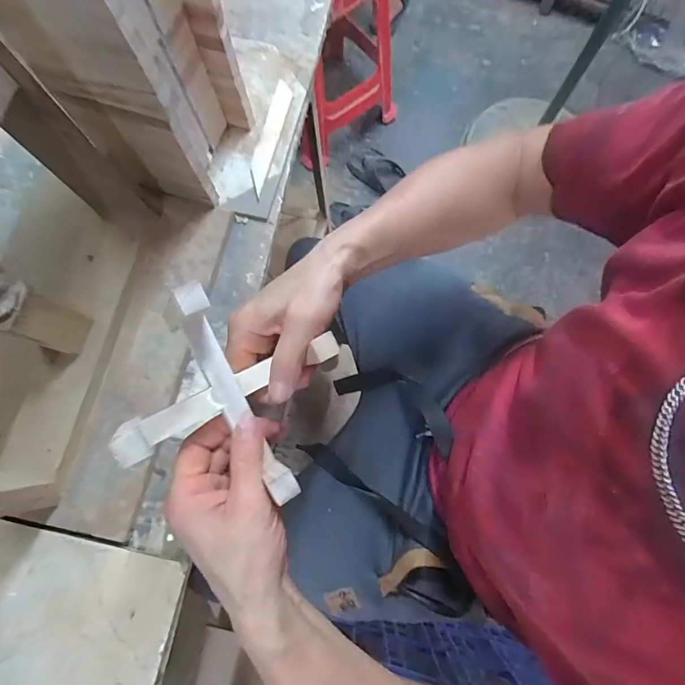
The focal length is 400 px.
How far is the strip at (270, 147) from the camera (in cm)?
60.9
